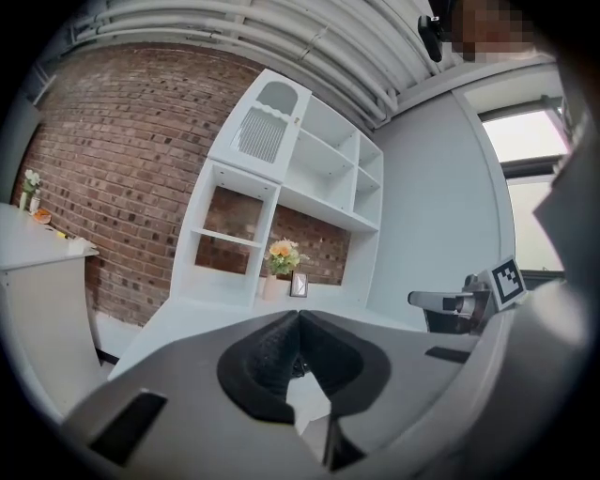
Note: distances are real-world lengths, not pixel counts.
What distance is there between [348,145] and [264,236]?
0.85 m

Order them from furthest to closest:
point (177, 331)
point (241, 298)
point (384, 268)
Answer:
point (384, 268)
point (241, 298)
point (177, 331)

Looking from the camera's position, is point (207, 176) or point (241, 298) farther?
point (241, 298)

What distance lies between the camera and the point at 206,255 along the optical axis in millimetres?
664

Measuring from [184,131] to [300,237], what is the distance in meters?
0.99

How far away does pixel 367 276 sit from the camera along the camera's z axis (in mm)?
853

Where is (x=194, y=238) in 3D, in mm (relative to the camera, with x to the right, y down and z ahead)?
(-412, -7, 481)

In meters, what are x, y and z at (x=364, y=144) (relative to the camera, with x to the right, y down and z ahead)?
(0.477, -0.703, 0.874)

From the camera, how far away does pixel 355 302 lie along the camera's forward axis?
0.87m

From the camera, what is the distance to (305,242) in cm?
96.3

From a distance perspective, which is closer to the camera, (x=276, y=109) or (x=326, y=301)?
(x=276, y=109)

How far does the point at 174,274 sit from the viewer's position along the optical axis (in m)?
0.36

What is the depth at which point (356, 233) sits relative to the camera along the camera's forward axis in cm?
101.7

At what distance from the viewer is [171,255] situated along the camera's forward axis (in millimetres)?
577

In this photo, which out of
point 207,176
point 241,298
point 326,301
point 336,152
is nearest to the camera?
point 207,176

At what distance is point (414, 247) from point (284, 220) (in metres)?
0.94

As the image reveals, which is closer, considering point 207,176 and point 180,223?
point 207,176

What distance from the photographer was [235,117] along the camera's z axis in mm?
430

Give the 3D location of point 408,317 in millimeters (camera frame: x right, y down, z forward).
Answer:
(703, 497, 720)

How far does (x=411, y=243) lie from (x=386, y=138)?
123.9 cm

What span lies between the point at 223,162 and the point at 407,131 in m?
1.70

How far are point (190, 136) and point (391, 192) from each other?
1.59 m

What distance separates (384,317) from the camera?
2.254 ft
